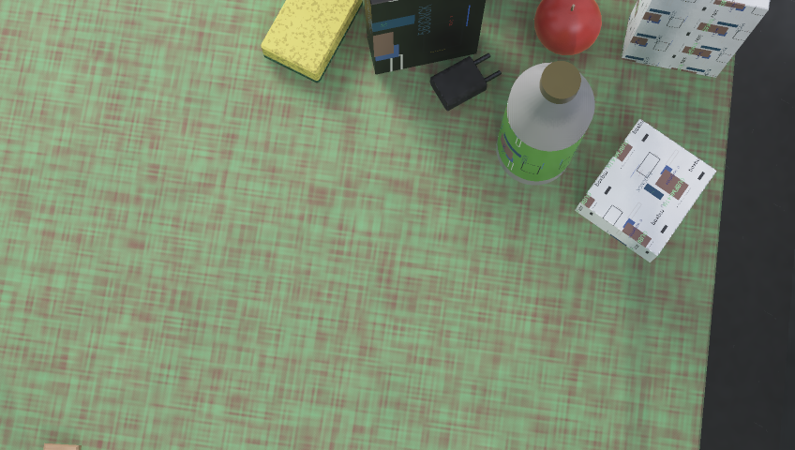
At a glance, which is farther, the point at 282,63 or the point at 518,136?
the point at 282,63

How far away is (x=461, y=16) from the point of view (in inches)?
40.48

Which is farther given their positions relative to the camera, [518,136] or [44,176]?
[44,176]

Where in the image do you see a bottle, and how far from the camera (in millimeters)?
[544,122], 956 millimeters

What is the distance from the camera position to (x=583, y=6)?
1.08 metres

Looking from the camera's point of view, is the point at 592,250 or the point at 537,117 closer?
the point at 537,117

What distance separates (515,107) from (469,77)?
0.14m

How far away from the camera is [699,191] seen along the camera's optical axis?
106.7 centimetres

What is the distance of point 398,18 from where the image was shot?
100.2 cm

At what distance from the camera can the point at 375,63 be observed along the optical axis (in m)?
1.09

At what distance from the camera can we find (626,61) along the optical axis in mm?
1128

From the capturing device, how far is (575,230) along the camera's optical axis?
1.10 meters

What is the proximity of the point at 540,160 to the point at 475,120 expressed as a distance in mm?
114

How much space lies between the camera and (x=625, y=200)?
1.07 m

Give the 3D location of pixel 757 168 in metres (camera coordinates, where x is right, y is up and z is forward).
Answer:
(0.608, 0.096, 2.075)

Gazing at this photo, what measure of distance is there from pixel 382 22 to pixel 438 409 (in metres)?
0.33

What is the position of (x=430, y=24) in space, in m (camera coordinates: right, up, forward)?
(0.028, 0.168, 1.032)

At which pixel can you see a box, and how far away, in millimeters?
[645, 190], 1068 millimeters

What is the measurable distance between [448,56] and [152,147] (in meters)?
0.28
